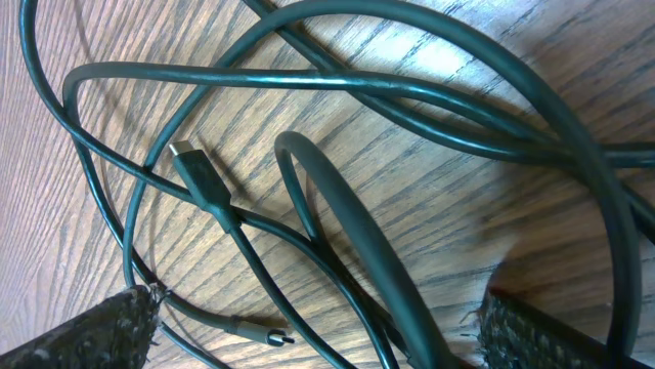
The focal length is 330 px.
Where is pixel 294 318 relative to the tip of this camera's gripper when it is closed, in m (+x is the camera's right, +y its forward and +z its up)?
(-0.012, 0.035, -0.018)

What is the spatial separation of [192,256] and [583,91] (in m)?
0.162

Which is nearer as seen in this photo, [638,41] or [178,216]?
[638,41]

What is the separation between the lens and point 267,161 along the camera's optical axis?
12.0cm

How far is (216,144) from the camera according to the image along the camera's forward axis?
0.131 metres

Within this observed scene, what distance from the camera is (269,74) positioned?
3.90 inches

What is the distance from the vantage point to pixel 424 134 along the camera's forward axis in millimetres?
88

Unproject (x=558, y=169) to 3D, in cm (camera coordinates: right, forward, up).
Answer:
(5.5, 7.8, 0.3)

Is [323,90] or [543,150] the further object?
[323,90]

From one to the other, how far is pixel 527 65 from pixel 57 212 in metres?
0.280

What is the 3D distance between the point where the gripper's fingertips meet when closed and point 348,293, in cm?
2.3

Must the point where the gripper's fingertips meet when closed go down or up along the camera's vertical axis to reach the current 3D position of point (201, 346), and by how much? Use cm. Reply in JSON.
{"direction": "down", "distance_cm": 5.8}

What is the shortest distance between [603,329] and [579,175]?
0.139 ft

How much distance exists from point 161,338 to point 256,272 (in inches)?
5.10

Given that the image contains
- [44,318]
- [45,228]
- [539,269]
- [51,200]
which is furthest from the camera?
[44,318]

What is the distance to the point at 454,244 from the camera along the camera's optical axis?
0.096m

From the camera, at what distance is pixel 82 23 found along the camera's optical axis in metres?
0.149

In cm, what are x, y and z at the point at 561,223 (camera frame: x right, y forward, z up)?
(5.8, 8.1, -1.0)

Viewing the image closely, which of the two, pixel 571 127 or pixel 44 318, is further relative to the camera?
pixel 44 318

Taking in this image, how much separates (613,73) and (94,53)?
19.0 centimetres

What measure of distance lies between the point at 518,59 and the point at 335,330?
111 mm

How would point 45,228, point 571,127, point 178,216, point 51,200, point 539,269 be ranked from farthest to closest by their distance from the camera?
point 45,228, point 51,200, point 178,216, point 539,269, point 571,127

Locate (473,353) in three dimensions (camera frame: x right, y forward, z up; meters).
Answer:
(0.047, 0.104, -0.054)

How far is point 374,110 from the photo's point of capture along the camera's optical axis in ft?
0.307

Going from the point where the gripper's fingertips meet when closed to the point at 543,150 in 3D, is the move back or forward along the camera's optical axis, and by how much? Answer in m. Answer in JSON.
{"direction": "back", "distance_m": 0.020}

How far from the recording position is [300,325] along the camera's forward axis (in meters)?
0.130

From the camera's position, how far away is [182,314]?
18.6 cm
